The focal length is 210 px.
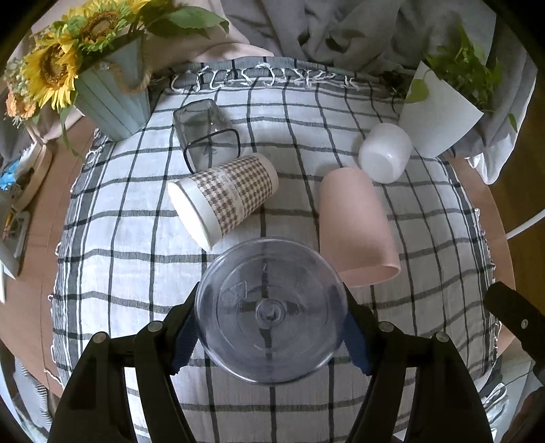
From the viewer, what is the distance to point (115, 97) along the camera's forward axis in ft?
0.618

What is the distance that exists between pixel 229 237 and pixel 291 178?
103 mm

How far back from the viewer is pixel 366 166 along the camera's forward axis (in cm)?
24.1

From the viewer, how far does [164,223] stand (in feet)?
0.706

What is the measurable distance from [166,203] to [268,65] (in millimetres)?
320

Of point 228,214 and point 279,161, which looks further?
point 279,161

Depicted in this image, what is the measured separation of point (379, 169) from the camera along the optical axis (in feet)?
0.749

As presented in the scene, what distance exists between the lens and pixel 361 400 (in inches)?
6.02

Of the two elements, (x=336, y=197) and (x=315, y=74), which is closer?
(x=336, y=197)

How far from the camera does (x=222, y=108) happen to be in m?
0.296

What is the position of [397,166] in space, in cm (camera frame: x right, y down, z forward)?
(15.4, -7.9, 21.2)

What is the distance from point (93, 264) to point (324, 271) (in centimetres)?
26.5

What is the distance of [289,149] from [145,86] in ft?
0.797

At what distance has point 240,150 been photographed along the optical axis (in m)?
0.262

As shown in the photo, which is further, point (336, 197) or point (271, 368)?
point (336, 197)

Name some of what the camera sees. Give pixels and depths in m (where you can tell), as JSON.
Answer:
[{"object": "houndstooth paper cup", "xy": [222, 199], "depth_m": 0.165}, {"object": "pink cup", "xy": [356, 225], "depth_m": 0.160}, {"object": "checked cloth", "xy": [136, 273], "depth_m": 0.193}, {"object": "sunflower vase", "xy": [112, 102], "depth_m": 0.191}, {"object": "clear plastic cup", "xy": [271, 310]}, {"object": "white cup", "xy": [385, 152], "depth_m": 0.208}]

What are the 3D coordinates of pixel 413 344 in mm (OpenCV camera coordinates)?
(56, 45, 60)

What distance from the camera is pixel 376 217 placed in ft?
0.535
